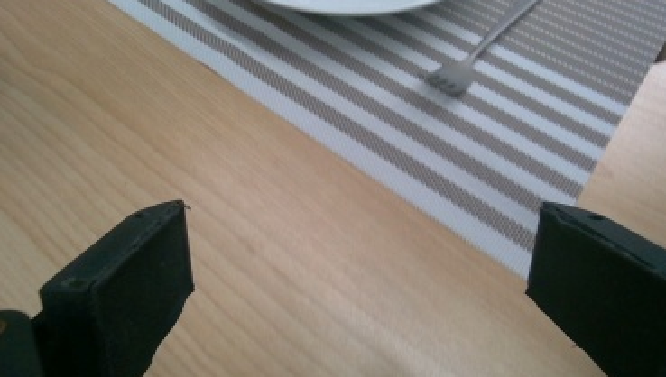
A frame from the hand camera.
Find the depth of the striped placemat at (518, 134).
A: 237 mm B: 113 mm C: 54 mm
Answer: A
Tell me the distance from the viewpoint to point (589, 201).
A: 854 mm B: 213 mm C: 427 mm
Answer: B
From this vantage point, how far off is point (629, 284)?
A: 39 mm B: 70 mm
Answer: B
